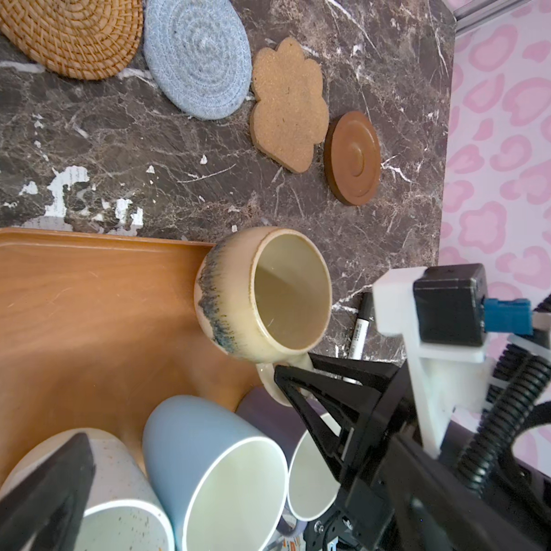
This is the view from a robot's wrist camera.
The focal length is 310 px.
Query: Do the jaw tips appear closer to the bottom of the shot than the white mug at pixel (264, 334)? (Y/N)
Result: Y.
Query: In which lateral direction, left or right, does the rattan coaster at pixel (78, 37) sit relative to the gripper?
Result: Relative to the end effector, the rattan coaster at pixel (78, 37) falls on the left.
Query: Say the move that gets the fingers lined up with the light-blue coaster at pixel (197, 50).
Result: To center the light-blue coaster at pixel (197, 50) on the tool axis, the gripper moves 2.9 cm left and 13.0 cm up.
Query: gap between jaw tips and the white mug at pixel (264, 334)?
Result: The gap from the gripper tips to the white mug at pixel (264, 334) is around 10.8 cm.
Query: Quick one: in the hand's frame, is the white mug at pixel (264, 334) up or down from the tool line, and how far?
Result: In the gripper's own frame, the vertical correction needed to align with the white mug at pixel (264, 334) is 3.3 cm down.
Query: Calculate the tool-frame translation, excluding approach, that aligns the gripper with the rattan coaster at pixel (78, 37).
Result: Aligning the claw with the rattan coaster at pixel (78, 37) in the gripper frame takes 10.7 cm left and 13.0 cm up.
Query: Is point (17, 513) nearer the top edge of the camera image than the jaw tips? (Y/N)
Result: N.
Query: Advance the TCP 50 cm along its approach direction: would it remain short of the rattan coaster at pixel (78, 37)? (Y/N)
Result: N
